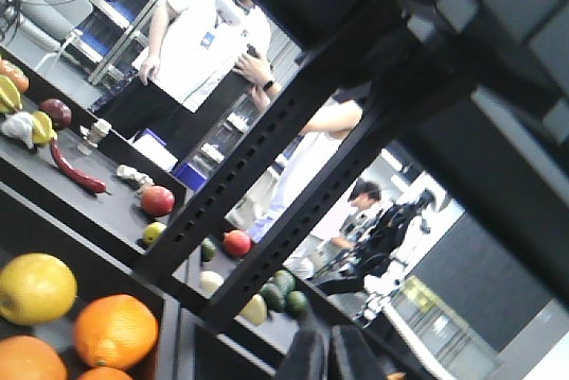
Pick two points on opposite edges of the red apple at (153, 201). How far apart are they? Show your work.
True span ≈ 7.9 cm
Edges: (141, 201), (174, 201)
Span in the image = 174 - 141 = 33 px
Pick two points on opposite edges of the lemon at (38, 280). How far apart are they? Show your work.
True span ≈ 8.0 cm
Edges: (38, 253), (38, 323)
Span in the image = 323 - 253 = 70 px
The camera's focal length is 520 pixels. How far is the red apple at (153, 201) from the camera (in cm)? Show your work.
Distance from the camera = focal length * true span / span in the image = 520 * 7.9 / 33 = 124.5 cm
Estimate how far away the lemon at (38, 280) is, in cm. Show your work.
Distance from the camera = focal length * true span / span in the image = 520 * 8.0 / 70 = 59.4 cm
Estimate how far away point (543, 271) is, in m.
1.488
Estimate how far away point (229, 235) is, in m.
1.563
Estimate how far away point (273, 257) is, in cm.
85.0
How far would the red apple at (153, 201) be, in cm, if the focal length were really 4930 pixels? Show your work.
Distance from the camera = focal length * true span / span in the image = 4930 * 7.9 / 33 = 1180.2 cm
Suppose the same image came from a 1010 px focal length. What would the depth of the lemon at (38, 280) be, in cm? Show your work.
Distance from the camera = focal length * true span / span in the image = 1010 * 8.0 / 70 = 115.4 cm
